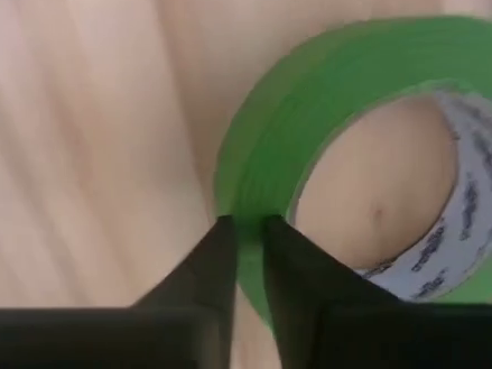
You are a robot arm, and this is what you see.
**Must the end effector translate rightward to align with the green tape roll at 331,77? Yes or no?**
yes

